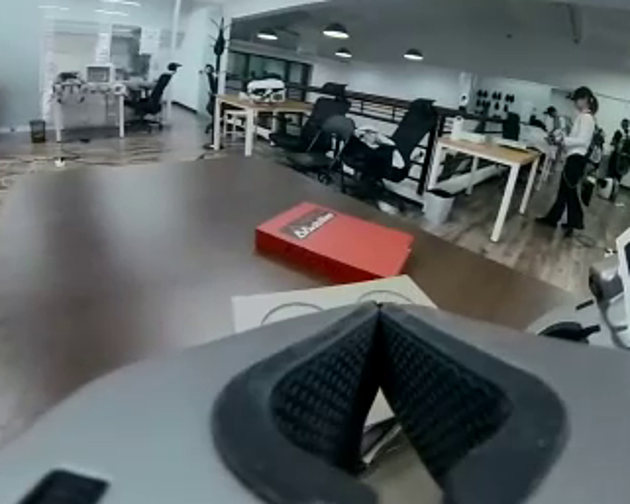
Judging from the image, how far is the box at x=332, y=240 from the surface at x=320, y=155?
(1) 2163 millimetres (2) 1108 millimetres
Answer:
1
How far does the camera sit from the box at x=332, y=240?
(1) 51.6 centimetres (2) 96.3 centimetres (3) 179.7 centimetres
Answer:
1
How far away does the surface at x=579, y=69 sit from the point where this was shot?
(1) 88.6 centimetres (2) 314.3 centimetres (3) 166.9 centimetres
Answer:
2
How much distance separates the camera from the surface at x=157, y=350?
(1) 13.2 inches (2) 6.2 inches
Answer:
1
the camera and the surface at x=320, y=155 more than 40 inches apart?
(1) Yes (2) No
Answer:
1
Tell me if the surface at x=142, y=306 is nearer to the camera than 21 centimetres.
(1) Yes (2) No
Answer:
2
